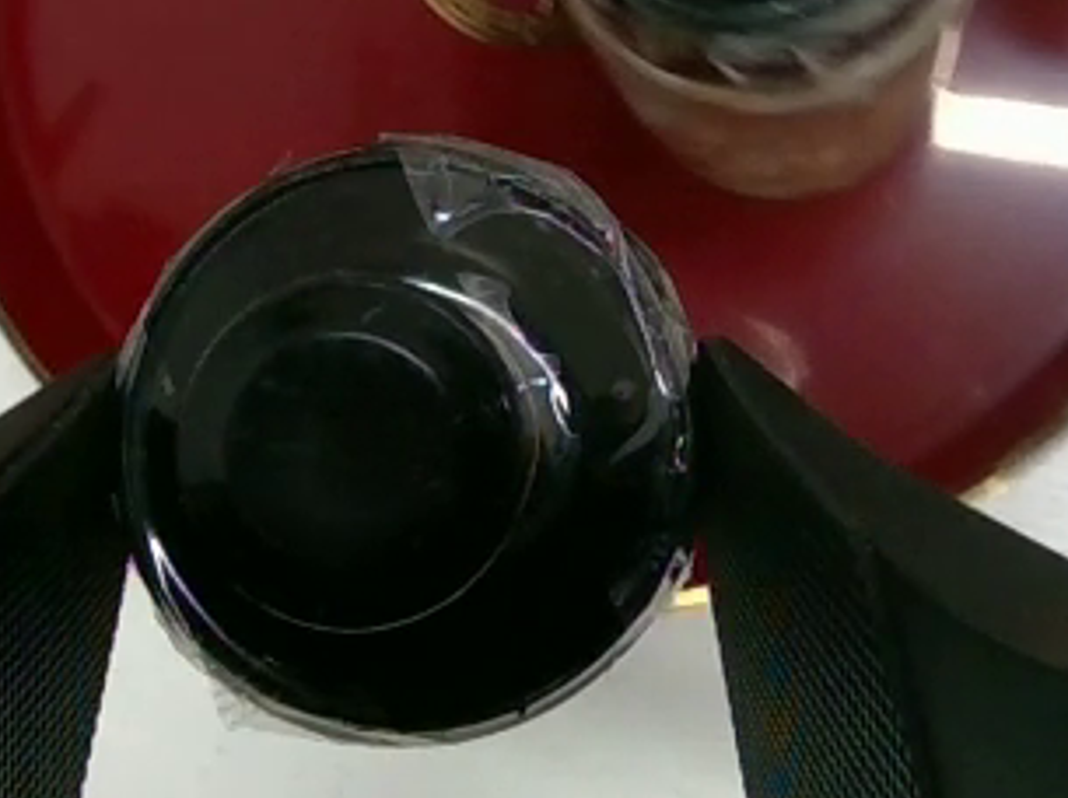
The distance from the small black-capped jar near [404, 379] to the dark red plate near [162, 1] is 23 cm.
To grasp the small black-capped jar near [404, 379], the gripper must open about 5 cm.
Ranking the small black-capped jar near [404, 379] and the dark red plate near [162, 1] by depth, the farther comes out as the dark red plate.
